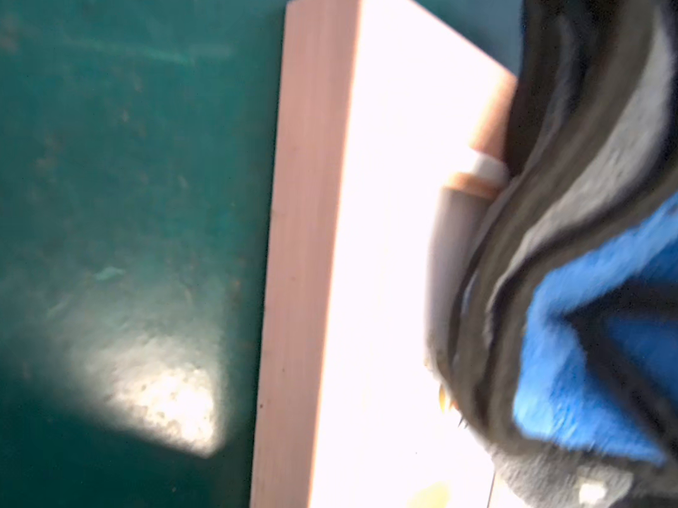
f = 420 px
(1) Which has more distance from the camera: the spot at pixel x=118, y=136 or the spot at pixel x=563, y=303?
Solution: The spot at pixel x=563, y=303.
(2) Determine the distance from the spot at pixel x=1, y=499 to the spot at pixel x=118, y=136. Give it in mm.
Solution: About 58mm.
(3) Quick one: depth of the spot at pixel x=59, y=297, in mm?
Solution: About 63mm.
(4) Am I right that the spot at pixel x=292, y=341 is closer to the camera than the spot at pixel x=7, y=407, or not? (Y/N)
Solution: N.
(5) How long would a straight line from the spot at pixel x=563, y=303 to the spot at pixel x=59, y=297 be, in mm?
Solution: About 112mm.
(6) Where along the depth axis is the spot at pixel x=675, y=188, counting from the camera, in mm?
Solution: About 92mm.
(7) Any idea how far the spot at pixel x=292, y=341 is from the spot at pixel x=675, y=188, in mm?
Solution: About 81mm.
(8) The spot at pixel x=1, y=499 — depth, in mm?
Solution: About 60mm.
